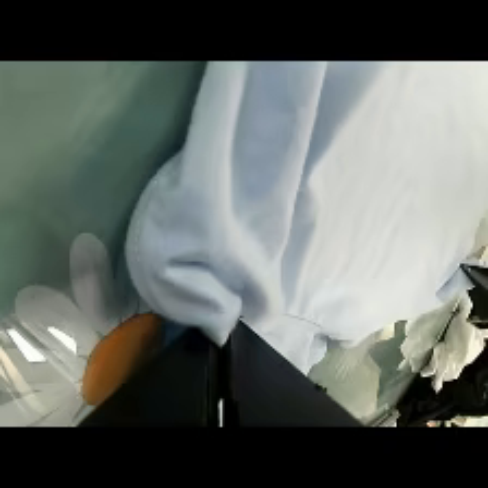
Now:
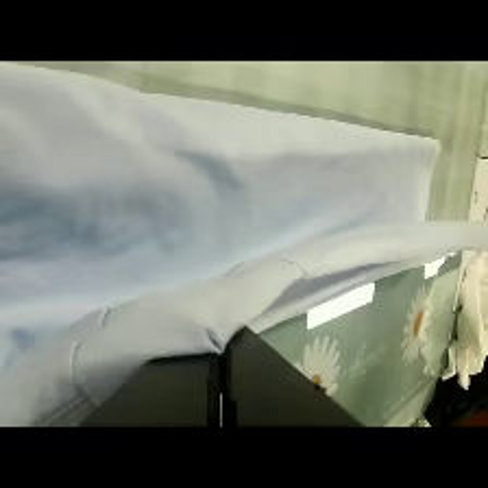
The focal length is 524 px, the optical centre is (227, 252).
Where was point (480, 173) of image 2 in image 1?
out of view
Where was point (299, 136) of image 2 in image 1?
out of view
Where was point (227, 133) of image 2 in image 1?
out of view
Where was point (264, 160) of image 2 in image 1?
out of view
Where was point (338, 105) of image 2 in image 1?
out of view
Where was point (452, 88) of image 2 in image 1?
out of view
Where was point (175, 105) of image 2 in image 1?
out of view
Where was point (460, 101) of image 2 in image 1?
out of view
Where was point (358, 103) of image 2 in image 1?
out of view
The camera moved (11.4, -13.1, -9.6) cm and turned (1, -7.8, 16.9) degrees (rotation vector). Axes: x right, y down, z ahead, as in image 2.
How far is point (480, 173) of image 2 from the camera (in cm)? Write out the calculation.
In image 1: out of view, so can't triangulate
Depth by eye ≈ 83.9 cm
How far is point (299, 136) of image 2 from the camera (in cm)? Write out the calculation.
In image 1: out of view, so can't triangulate
Depth by eye ≈ 40.7 cm
